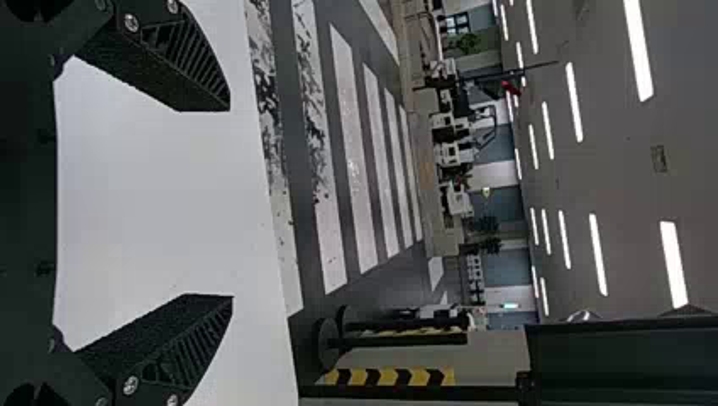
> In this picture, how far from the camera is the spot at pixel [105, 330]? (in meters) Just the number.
0.32
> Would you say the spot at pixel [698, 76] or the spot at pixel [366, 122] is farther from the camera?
spot at pixel [366, 122]
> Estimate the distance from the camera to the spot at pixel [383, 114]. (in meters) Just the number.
4.80
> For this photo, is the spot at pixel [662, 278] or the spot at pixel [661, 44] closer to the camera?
spot at pixel [661, 44]
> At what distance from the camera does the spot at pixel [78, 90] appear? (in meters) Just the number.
0.33
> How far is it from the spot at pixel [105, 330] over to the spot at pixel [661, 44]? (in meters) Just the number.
4.15
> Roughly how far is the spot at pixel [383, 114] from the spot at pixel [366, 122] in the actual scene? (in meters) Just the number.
0.89
